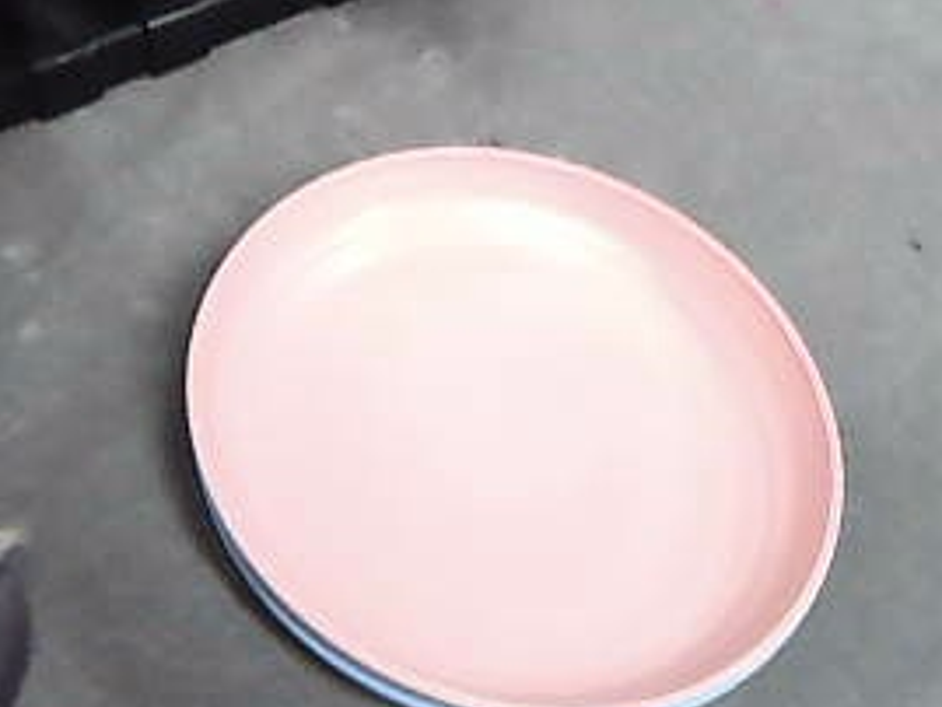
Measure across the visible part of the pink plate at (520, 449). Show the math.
Real size ≈ 20.0 cm
Opposite edges: (185, 374), (838, 504)
Apparent size = √((838 - 185)² + (504 - 374)²) = 666 px
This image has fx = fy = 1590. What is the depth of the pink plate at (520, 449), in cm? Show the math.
Depth = focal length × real size / apparent size = 1590 × 20.0 / 666 = 47.7 cm
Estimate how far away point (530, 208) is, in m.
0.546
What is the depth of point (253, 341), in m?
0.483
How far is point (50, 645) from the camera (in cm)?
42.6
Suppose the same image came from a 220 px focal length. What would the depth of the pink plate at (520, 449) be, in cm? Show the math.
Depth = focal length × real size / apparent size = 220 × 20.0 / 666 = 6.6 cm
